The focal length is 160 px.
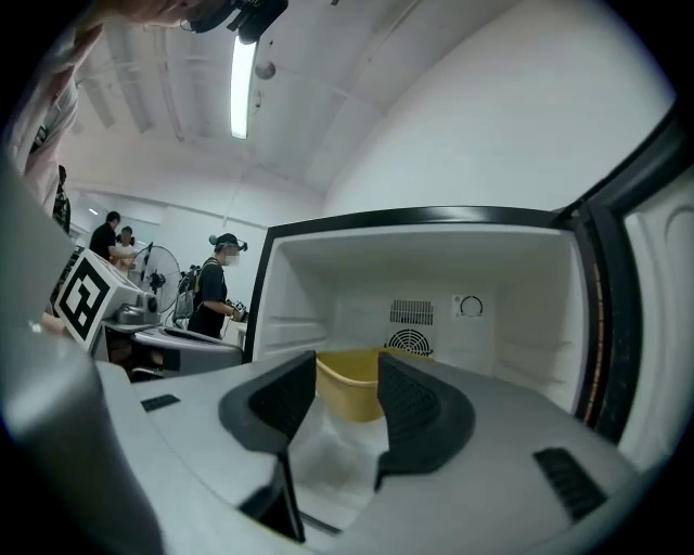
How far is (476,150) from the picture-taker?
491 mm

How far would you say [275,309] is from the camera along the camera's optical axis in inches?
8.74

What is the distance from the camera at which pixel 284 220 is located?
8.022ft

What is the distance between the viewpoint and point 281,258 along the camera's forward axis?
9.09 inches

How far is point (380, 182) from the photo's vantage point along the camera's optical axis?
1184mm

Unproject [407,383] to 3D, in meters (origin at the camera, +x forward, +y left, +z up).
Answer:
(0.070, -0.030, -0.055)

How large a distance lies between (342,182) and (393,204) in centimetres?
141.0

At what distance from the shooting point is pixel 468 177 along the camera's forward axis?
53.3cm

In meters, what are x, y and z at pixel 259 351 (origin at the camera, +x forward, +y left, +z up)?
(0.192, 0.118, -0.104)

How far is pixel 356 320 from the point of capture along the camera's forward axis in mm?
362

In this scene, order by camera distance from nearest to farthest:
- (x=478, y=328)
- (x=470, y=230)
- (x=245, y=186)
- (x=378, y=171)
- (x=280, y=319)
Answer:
(x=470, y=230)
(x=280, y=319)
(x=478, y=328)
(x=378, y=171)
(x=245, y=186)

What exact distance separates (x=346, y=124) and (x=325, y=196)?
1.372 m

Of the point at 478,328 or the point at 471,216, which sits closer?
the point at 471,216

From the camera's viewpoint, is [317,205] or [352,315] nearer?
[352,315]

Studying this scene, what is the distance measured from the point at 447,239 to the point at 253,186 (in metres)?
2.987

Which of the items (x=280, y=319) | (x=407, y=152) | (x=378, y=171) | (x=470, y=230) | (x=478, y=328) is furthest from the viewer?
(x=378, y=171)

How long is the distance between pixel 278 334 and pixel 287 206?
272.0 centimetres

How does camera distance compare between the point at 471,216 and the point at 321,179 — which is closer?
the point at 471,216

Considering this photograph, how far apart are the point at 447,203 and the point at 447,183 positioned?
0.106 meters

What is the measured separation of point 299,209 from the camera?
2.577m

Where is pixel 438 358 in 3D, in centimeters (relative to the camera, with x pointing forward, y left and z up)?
(27.5, -17.8, -16.4)

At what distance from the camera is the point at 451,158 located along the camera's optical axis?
2.010 feet

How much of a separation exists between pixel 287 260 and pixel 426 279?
246mm
